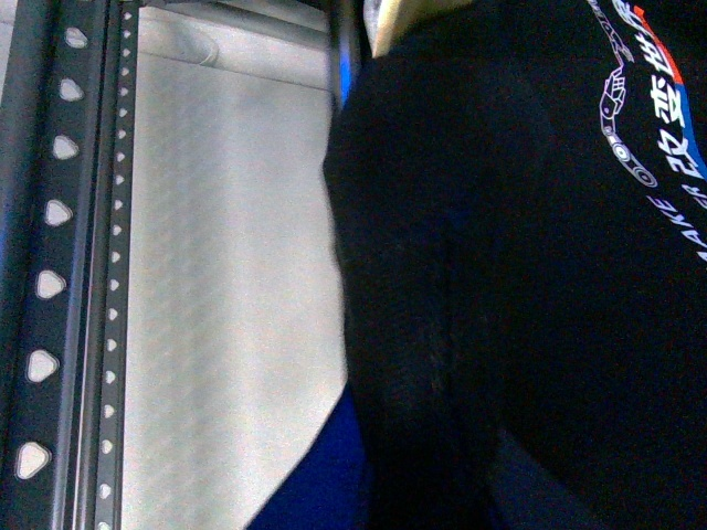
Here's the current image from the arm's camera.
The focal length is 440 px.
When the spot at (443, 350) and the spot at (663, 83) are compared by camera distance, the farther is the spot at (663, 83).
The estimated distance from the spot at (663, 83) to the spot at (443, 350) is 288 millimetres.
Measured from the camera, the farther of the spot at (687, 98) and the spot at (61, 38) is the spot at (61, 38).
